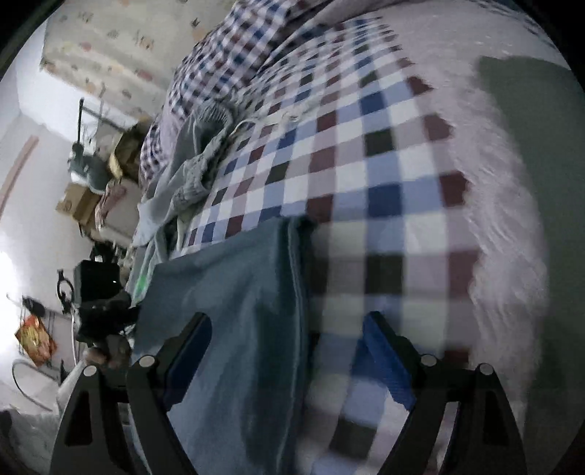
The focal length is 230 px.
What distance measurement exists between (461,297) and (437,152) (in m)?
0.088

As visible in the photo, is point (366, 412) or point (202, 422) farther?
point (202, 422)

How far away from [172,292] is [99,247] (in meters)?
2.058

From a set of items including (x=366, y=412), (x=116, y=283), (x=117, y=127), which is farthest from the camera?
(x=117, y=127)

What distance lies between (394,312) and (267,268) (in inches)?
3.08

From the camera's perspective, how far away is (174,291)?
0.228 m

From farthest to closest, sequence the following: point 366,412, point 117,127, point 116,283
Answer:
point 117,127
point 116,283
point 366,412

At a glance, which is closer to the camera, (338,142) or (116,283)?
(338,142)

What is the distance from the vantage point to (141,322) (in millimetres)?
248

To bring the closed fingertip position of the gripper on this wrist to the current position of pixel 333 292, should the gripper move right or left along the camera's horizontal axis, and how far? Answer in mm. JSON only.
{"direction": "right", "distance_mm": 26}

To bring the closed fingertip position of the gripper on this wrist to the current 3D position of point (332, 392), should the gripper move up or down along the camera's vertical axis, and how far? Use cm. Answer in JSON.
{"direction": "down", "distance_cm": 4.1}

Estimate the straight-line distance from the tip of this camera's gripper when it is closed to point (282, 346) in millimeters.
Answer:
19

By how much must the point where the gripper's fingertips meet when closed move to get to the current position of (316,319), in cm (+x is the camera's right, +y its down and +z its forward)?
(1.6, 0.4, 0.5)

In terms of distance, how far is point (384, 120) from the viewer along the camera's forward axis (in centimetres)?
14.0

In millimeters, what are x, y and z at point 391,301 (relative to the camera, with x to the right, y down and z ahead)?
(53, 25, 107)

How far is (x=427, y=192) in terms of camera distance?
109 millimetres

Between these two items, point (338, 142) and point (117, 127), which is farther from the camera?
point (117, 127)

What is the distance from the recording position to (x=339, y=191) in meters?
0.154

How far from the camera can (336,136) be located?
17.1 centimetres

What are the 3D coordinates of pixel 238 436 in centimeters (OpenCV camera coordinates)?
(-3.0, 11.1, 10.0)

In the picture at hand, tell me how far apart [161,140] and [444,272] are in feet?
3.361

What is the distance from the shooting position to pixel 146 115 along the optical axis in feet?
3.747

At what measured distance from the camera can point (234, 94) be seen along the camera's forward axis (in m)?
0.530

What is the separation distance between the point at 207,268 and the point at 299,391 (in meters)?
0.137

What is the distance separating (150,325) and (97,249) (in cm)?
203.4

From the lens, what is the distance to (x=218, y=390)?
126 mm

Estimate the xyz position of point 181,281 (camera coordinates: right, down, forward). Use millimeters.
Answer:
(-117, 31, 226)
